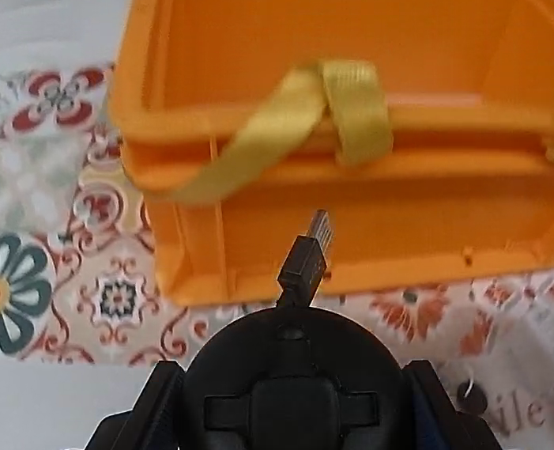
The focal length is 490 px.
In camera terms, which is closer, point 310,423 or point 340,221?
point 310,423

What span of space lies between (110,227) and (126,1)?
333 mm

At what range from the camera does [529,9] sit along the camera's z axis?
12.16 inches

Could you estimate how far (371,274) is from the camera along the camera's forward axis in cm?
29.0

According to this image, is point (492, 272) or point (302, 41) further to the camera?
point (302, 41)

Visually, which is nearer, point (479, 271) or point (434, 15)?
point (479, 271)

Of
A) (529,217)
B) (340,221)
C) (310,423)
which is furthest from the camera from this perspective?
(529,217)

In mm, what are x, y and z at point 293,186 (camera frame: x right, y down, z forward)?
(8, -18, 224)

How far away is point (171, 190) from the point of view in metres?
0.19

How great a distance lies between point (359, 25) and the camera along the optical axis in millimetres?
332

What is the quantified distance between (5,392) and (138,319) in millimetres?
97

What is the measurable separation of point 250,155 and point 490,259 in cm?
20.1

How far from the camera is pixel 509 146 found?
205 mm

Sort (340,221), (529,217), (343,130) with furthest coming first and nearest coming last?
(529,217)
(340,221)
(343,130)

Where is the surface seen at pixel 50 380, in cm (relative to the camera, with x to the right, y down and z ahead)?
(-13.4, 9.0, 25.4)

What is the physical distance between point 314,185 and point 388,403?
0.14 meters

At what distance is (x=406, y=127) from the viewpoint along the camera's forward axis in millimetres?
180

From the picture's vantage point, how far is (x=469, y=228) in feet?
0.91

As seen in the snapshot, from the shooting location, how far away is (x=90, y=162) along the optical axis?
1.164ft

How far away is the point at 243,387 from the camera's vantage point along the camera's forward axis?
102mm

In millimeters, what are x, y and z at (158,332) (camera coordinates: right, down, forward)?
(-71, 63, 278)

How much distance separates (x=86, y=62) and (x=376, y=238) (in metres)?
0.34

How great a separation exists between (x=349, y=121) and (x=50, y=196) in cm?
25.4
